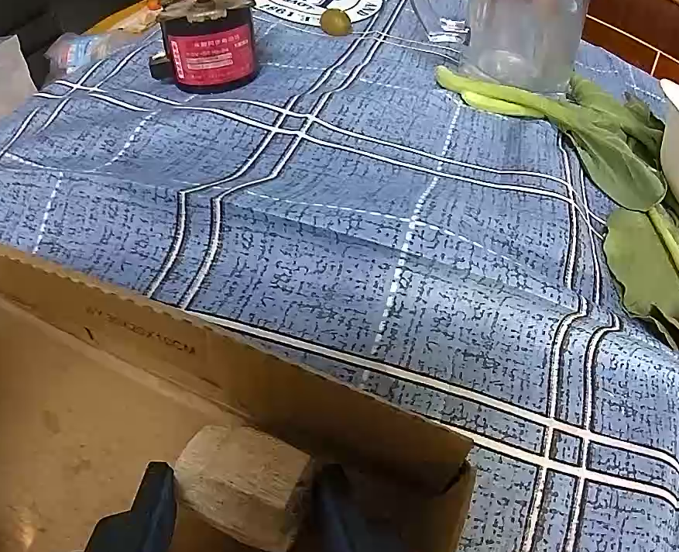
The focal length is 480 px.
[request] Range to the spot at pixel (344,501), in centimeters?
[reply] Looks like 9.5 cm.
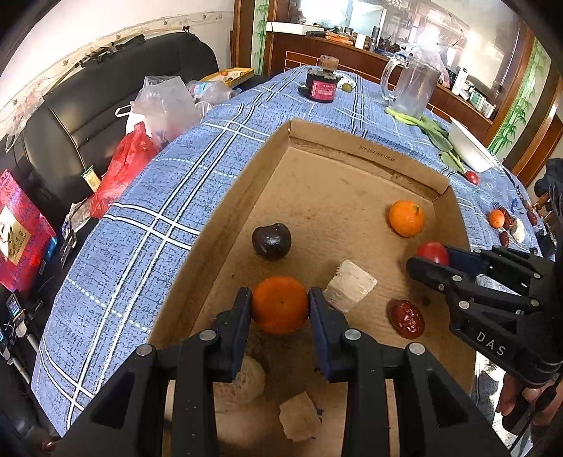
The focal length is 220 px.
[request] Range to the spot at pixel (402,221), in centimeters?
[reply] Looks like 16.7 cm.
